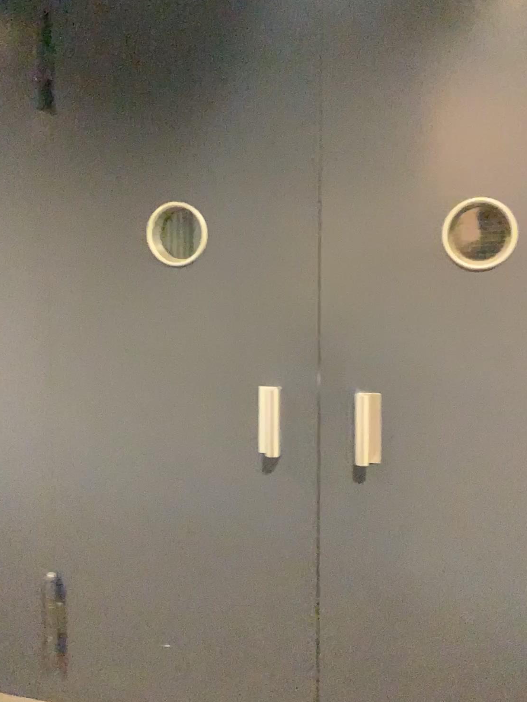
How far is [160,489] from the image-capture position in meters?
2.40

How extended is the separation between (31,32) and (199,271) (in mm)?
928

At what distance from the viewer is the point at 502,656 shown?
2122 mm

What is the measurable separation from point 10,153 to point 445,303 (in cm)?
145

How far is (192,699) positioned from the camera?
2448 millimetres

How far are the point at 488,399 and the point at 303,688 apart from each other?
1.04m

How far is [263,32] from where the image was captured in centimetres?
212

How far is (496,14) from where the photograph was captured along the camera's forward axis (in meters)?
1.92

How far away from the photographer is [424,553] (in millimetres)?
2159

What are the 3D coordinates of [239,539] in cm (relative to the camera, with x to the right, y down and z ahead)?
(-7, 57, 234)

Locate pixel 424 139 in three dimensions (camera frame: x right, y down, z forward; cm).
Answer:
(44, -57, 202)

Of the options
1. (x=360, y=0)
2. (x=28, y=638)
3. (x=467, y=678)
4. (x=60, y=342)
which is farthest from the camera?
(x=28, y=638)

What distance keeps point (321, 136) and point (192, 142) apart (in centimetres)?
39

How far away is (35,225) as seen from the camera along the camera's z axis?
243 cm

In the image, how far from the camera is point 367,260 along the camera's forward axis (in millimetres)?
2109

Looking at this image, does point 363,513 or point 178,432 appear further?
point 178,432

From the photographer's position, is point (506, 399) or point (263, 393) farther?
point (263, 393)

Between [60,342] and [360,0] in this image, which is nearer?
[360,0]

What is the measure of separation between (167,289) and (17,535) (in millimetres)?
1002

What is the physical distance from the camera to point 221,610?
7.82 ft

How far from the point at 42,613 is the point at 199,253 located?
133cm

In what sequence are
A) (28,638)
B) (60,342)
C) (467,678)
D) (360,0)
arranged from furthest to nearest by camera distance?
(28,638) > (60,342) > (467,678) > (360,0)

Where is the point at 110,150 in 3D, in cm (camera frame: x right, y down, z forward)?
(-47, -61, 231)
